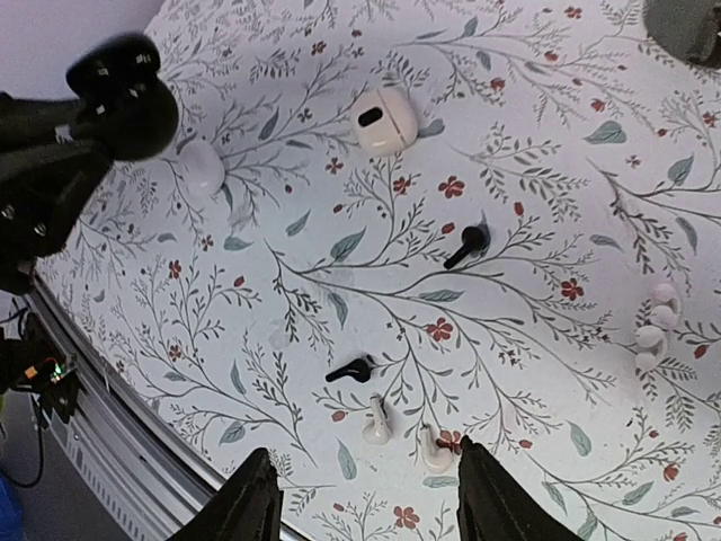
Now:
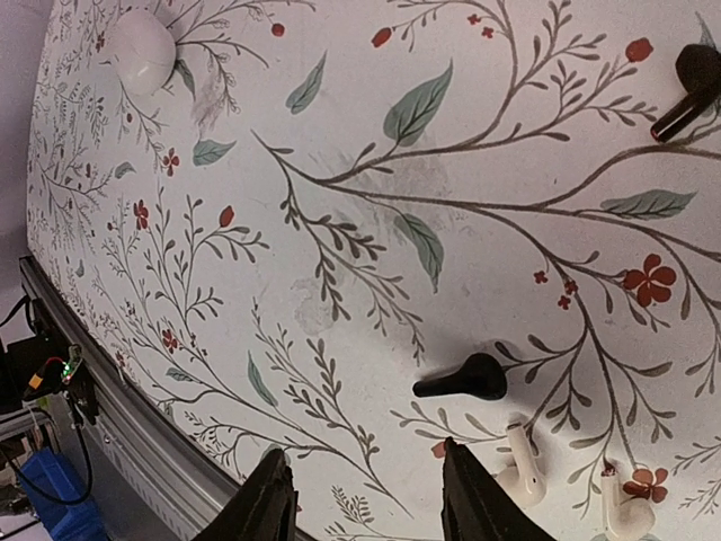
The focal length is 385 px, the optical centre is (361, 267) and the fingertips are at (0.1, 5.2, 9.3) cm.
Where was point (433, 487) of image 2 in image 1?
[330, 443]
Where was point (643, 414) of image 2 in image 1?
[440, 396]
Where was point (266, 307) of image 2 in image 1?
[252, 333]
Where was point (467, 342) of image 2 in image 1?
[354, 354]
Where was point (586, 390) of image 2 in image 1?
[410, 381]
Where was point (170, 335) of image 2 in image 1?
[177, 349]
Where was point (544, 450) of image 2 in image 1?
[390, 415]
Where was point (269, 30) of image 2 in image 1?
[283, 188]
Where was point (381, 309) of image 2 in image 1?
[315, 337]
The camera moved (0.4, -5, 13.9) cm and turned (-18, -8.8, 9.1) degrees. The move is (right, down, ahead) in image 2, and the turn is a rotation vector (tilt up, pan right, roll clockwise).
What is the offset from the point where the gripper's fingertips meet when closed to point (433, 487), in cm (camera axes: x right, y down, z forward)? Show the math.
Same point in image 1: (330, 443)
Lens distortion: noticeable, but triangulation still works here
With the camera's turn undone = (330, 443) rotated by (18, 8.8, -9.1) degrees = (406, 310)
Disparity in y = 310 - 487 = -177 px
Pixels from centre = 310 - 267 = 43 px
Depth = (focal length × move down - pixels from centre × move ahead) / disparity = (385 × (-5) - 43 × 13.9) / (-177) = (-1925 - 597.7) / (-177) = -2522.7 / (-177) = 14.3 cm
Right of the camera ≈ 3.0 cm
Down from the camera ≈ 9.3 cm
From the fingertips = (right, down, depth) - fingertips = (3.0, 9.3, 14.3) - (0.1, 5.2, 9.3) = (2.9, 4.1, 5.0) cm
Would closing now pinch that exact spot? no
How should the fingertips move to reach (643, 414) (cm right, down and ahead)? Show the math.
Same point in image 1: (440, 396)
Lens distortion: too large to triangulate
Estimated depth ≈ 9.2 cm
Right of the camera ≈ 8.9 cm
Down from the camera ≈ 4.6 cm
From the fingertips = (right, down, depth) - fingertips = (8.9, 4.6, 9.2) - (0.1, 5.2, 9.3) = (8.8, -0.6, -0.1) cm
Would closing now pinch that exact spot? no
